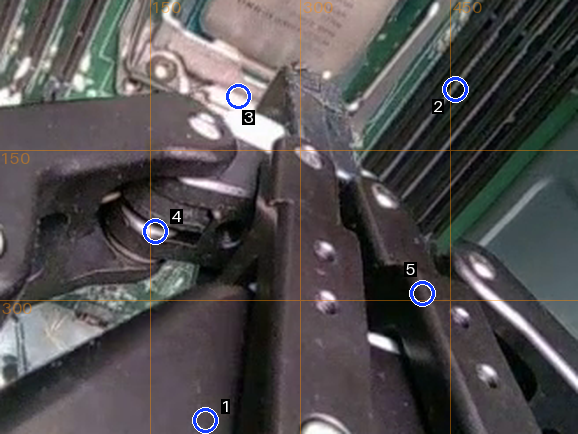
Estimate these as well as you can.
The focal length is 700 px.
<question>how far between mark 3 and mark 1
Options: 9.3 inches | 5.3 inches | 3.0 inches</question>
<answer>5.3 inches</answer>
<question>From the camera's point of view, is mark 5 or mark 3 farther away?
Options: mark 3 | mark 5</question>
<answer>mark 3</answer>
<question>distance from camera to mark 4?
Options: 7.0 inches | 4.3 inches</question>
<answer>4.3 inches</answer>
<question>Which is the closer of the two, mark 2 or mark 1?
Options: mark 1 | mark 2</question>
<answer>mark 1</answer>
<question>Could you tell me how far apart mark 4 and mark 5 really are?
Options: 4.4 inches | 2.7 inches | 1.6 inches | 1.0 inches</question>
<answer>1.6 inches</answer>
